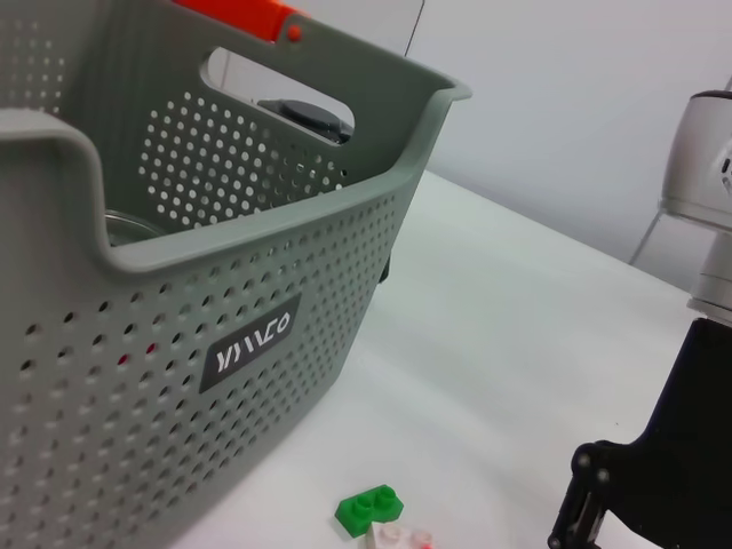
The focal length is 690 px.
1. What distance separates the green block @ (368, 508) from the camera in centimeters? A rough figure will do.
33 cm
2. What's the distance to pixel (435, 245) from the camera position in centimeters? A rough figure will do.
70 cm
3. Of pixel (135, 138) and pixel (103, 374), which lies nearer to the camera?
pixel (103, 374)
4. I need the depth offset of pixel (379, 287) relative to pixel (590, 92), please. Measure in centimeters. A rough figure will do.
-31 cm
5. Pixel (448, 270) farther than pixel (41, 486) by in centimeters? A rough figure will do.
47 cm
